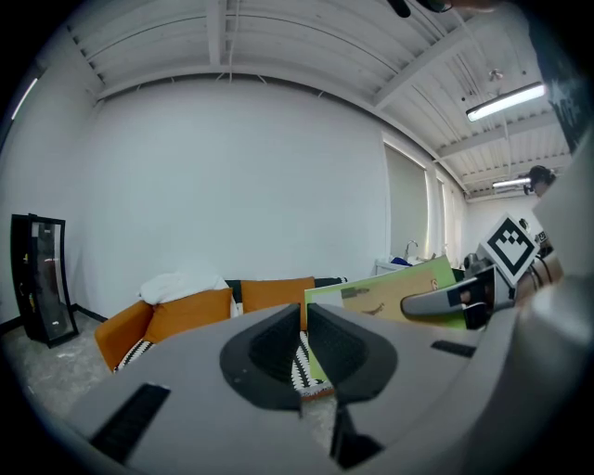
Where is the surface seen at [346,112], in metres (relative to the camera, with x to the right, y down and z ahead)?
(0.568, -1.452, 1.267)

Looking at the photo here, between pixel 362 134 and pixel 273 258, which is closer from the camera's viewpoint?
pixel 273 258

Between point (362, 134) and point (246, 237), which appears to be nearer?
point (246, 237)

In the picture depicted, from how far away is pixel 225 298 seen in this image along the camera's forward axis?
784mm

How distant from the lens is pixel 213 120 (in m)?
0.892

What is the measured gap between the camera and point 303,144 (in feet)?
3.675

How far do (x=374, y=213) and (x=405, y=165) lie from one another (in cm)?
118.2

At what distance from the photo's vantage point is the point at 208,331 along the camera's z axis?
0.061 m

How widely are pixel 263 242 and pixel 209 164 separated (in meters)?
0.748

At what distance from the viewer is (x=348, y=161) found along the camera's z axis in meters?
1.253

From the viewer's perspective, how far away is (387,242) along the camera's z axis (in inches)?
54.79

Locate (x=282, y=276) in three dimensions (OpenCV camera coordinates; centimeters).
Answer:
(-12.0, 31.5, 107.0)

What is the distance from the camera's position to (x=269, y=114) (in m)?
1.031

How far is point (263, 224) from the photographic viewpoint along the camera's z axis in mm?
1032

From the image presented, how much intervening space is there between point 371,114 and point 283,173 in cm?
159.0

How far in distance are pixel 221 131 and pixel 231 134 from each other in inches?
3.98

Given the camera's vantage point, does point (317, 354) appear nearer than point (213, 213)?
Yes
